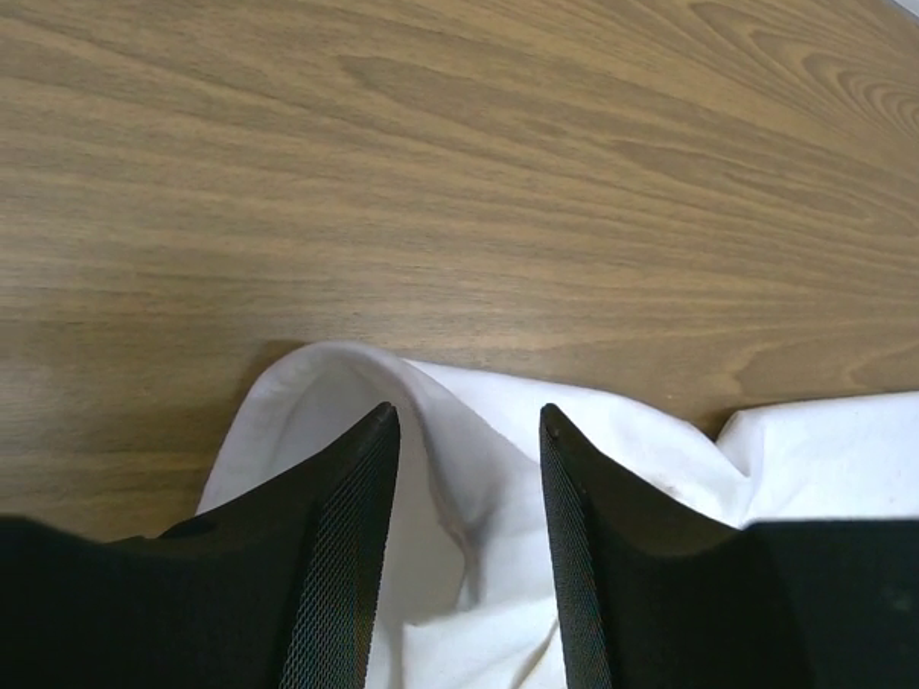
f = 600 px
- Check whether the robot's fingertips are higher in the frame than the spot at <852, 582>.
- yes
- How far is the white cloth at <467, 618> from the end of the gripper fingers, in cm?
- about 8.6 centimetres
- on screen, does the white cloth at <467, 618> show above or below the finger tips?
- below
